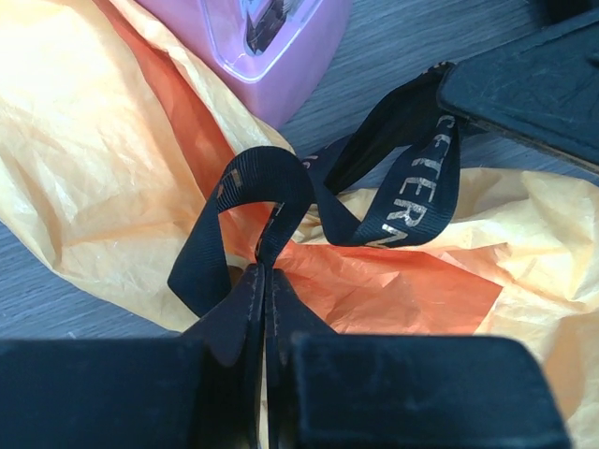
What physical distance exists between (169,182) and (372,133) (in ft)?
0.261

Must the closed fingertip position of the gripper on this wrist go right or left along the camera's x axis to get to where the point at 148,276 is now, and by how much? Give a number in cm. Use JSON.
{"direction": "left", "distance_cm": 4.0}

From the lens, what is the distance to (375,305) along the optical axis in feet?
0.534

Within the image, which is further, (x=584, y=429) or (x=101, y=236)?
(x=584, y=429)

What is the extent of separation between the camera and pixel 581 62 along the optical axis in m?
0.108

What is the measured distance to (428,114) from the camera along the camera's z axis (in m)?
0.145

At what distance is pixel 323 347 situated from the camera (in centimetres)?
3.4

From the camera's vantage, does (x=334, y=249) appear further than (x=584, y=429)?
No

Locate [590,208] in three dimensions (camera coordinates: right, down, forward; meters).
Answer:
(0.119, -0.007, 0.174)

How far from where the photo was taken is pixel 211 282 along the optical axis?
0.439ft

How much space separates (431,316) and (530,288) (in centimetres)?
5.1

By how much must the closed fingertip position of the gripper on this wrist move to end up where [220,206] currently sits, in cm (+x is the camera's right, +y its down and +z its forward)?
(-1.2, -2.5, -1.5)

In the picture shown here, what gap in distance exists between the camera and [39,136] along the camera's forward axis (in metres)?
0.134

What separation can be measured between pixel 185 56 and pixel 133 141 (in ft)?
0.118

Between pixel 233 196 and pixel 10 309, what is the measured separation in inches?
6.21

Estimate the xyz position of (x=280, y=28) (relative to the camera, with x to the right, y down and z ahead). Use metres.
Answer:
(-0.008, -0.075, 0.154)

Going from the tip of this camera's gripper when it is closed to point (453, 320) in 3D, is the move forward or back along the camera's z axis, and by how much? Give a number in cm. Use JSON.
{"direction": "forward", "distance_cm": 2.3}

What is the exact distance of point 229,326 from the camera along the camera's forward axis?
0.088 metres

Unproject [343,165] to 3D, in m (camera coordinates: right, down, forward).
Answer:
(0.017, -0.023, 0.161)

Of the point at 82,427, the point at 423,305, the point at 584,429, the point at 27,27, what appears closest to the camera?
the point at 82,427

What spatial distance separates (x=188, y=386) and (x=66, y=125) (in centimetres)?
13.6

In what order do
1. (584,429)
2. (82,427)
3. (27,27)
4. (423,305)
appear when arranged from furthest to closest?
(584,429), (423,305), (27,27), (82,427)

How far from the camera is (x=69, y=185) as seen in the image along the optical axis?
5.49 inches

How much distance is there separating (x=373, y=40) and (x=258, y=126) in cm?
10.9

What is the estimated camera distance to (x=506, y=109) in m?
0.116

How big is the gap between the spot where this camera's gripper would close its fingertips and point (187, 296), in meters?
0.028
